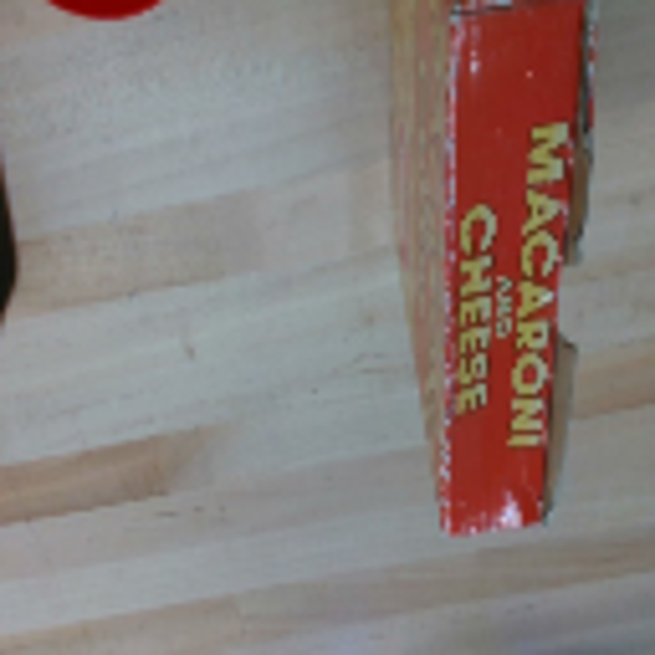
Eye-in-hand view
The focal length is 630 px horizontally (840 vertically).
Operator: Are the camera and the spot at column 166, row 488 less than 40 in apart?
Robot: Yes
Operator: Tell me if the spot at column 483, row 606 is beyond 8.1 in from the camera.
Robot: Yes
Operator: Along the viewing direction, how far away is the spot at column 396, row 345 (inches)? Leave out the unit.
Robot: 14.2
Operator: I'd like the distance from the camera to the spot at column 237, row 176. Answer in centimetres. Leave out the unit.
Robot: 32.3
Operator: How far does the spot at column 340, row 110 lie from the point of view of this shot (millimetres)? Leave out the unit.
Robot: 313
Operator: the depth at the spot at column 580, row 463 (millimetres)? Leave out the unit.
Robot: 399
